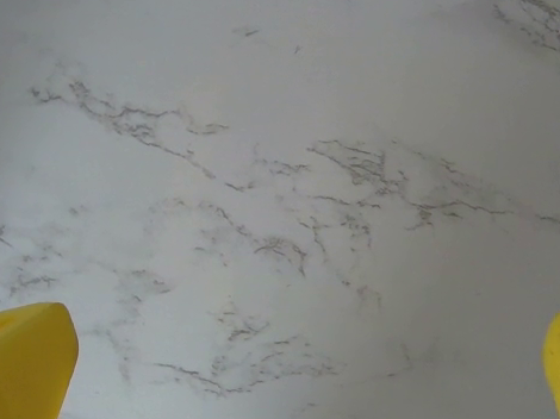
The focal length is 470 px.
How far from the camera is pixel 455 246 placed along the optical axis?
8.65 inches

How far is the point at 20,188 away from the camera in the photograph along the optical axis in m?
0.227

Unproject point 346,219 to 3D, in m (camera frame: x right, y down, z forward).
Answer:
(0.032, 0.005, 0.222)

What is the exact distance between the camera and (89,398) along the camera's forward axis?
0.219m

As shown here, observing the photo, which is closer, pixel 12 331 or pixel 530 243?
pixel 12 331

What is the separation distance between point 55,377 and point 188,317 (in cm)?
12.8

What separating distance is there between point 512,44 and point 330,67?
0.095 metres

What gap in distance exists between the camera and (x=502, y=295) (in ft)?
0.713

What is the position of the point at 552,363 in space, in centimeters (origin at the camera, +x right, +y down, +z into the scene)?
(5.5, 3.1, 9.1)

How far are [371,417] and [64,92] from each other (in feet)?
0.697

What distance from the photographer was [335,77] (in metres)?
0.228

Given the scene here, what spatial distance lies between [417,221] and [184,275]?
11.3 centimetres

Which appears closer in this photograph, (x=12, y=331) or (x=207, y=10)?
(x=12, y=331)

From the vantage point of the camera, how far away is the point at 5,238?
226 mm

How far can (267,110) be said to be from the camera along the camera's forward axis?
227 mm

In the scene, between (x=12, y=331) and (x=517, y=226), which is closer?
(x=12, y=331)

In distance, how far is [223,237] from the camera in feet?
0.732

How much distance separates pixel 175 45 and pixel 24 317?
0.176 metres

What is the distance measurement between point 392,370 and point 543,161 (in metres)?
0.126

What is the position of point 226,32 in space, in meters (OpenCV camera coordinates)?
(-0.026, -0.089, 0.231)

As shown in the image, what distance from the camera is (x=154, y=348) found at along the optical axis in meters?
0.220
